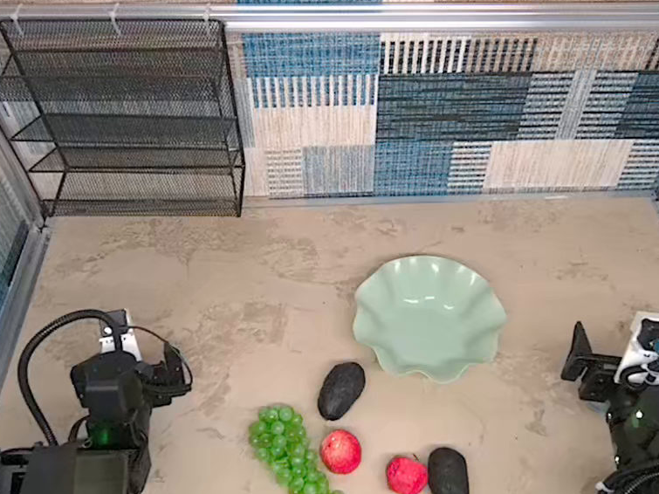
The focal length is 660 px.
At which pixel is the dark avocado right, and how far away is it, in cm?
(449, 483), 85.8 cm
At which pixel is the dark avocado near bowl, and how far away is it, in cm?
(342, 386), 93.3 cm
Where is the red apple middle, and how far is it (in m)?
(340, 450), 0.877 m
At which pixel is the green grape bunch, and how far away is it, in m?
(278, 435), 0.888 m
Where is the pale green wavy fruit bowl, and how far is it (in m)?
(426, 318), 1.037 m
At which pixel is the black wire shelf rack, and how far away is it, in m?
(111, 118), 1.128 m
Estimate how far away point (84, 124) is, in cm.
112.9
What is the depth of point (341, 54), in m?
1.049
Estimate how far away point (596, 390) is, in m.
0.840
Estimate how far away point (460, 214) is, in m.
1.218
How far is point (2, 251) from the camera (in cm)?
116.3
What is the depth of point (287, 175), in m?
1.231
